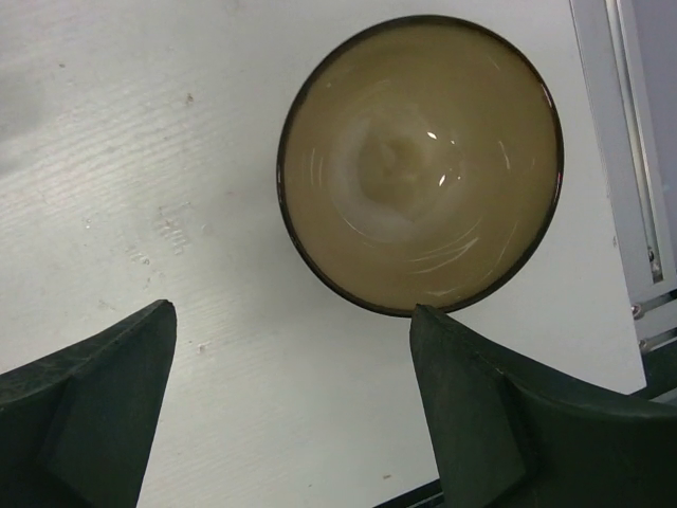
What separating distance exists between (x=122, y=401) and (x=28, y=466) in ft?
0.117

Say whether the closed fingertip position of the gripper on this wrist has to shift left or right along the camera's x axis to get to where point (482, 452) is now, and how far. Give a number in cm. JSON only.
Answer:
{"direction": "right", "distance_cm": 4.4}

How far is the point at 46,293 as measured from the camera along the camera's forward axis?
236 mm

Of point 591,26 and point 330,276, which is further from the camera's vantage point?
point 591,26

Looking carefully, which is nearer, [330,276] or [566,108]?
[330,276]

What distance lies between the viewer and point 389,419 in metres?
0.300

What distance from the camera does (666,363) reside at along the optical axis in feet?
1.160

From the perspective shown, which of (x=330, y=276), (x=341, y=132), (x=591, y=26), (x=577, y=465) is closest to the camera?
(x=577, y=465)

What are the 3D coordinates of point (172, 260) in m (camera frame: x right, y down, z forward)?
(-0.092, 0.004, 0.248)

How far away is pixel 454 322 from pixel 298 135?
0.111 m

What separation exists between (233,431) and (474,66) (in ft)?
0.781

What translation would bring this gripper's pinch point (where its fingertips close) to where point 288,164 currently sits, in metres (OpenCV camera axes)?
(-0.006, -0.056, 0.045)

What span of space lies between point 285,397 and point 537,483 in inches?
8.72

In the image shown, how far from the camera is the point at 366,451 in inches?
11.83

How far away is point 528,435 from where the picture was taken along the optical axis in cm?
7.7

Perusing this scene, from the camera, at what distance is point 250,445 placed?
0.281m

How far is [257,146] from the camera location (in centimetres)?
24.6

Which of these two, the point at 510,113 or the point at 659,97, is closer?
the point at 510,113

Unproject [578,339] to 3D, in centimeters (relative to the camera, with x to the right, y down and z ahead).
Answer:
(16.0, 5.7, 32.0)

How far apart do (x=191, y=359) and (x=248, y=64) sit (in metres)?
0.167

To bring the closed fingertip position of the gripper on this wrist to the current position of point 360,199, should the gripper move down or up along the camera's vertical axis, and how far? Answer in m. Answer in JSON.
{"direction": "up", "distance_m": 0.047}

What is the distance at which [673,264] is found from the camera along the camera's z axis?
0.344 m

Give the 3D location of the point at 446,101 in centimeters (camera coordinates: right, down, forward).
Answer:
(5.0, -7.2, 22.0)

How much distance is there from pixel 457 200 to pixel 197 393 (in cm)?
18.3

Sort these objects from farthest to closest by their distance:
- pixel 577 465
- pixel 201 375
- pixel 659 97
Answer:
pixel 659 97 > pixel 201 375 > pixel 577 465

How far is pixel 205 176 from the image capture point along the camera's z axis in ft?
0.798

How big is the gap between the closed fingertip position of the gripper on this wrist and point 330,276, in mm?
55
